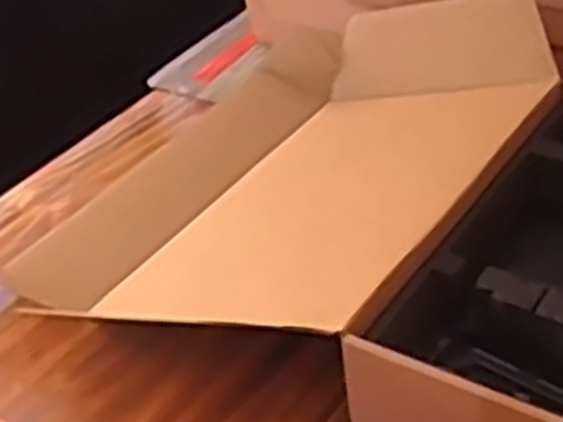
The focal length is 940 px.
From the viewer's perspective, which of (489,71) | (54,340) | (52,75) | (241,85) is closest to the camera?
(54,340)

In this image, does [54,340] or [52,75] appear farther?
[52,75]

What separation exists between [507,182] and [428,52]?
21.1 cm

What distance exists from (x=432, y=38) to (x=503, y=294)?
0.357 m

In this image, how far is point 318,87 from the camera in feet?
3.207

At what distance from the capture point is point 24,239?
2.809 ft

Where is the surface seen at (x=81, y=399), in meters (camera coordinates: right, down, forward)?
(-0.135, 0.132, 0.669)

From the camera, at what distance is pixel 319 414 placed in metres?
0.624

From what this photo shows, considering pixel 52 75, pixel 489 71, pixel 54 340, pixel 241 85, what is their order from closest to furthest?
pixel 54 340 < pixel 489 71 < pixel 241 85 < pixel 52 75

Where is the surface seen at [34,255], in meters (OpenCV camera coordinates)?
(-0.200, 0.039, 0.822)

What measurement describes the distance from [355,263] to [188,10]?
146.5 cm

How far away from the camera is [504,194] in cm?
73.1

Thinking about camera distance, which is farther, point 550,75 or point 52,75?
point 52,75

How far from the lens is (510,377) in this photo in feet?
1.977

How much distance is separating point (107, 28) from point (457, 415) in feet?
5.309

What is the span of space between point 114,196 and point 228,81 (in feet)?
0.722

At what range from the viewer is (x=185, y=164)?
0.922m

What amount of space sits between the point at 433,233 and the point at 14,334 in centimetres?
33.5

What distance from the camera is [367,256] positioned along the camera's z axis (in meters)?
0.641

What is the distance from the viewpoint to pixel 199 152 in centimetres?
93.2

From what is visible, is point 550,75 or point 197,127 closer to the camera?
point 550,75

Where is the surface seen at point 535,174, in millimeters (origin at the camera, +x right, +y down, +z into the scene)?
(199, -29, 720)

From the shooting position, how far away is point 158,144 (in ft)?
3.029
